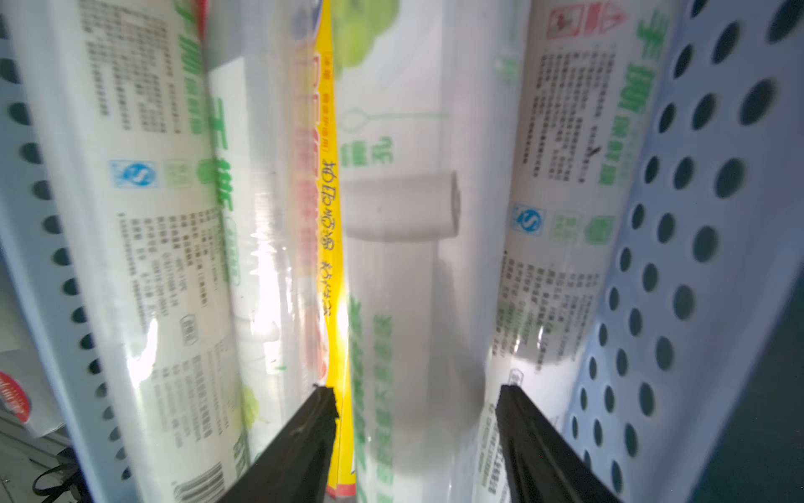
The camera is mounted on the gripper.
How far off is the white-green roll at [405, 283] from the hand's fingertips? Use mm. ~49 mm
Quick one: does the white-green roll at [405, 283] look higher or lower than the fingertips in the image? higher
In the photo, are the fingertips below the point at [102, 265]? yes
